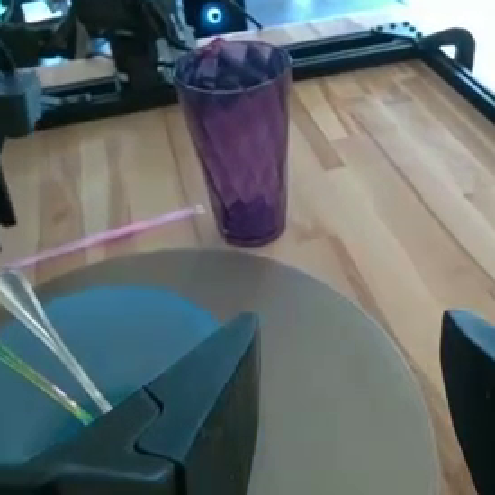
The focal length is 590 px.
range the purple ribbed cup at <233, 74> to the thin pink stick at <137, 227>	17.3 centimeters.
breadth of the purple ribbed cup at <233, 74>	7.2 centimeters.
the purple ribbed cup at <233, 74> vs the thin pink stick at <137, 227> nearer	The purple ribbed cup.
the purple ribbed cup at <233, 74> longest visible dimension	16.8 centimeters.
